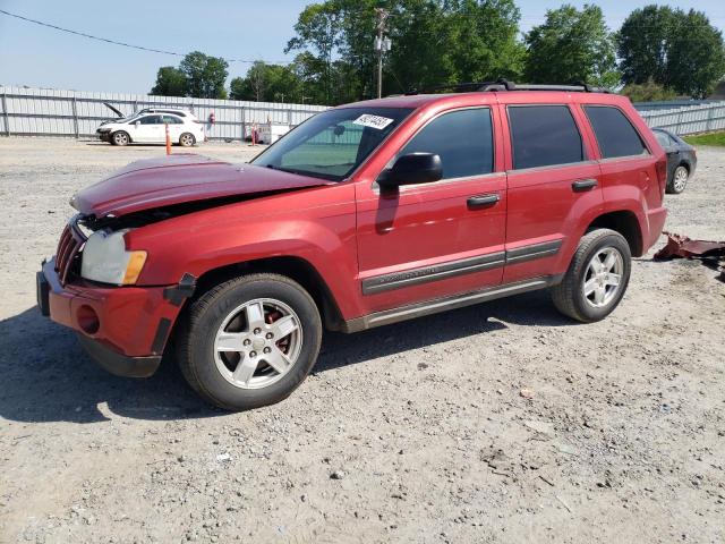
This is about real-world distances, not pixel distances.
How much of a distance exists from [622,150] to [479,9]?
232 feet

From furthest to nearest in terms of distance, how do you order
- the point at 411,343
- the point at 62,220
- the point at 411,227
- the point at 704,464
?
1. the point at 62,220
2. the point at 411,343
3. the point at 411,227
4. the point at 704,464

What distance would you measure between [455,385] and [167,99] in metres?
34.0

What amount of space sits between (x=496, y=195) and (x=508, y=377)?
1.25 meters

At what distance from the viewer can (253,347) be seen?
334 centimetres

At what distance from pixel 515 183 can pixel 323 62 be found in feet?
250

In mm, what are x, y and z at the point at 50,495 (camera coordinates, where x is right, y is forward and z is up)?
(-1400, 2629, -1004)

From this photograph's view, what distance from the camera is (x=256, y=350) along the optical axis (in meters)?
3.36

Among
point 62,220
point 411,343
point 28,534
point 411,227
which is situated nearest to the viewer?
point 28,534

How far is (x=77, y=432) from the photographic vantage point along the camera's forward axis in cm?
314

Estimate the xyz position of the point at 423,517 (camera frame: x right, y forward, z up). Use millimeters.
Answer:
(264, 2549, -1067)

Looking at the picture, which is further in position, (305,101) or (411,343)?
(305,101)

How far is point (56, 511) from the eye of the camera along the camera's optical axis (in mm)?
2525

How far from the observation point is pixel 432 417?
3375 millimetres

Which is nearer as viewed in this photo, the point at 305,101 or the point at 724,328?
the point at 724,328

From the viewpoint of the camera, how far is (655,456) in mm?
3037

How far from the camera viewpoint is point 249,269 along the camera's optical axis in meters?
3.39

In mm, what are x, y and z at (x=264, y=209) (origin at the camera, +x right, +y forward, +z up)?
(-549, 3279, 352)

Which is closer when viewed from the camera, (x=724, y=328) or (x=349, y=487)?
(x=349, y=487)

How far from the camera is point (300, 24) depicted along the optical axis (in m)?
76.2

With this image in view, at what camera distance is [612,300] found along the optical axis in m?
4.99

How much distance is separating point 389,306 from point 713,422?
201cm

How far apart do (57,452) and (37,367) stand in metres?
1.09
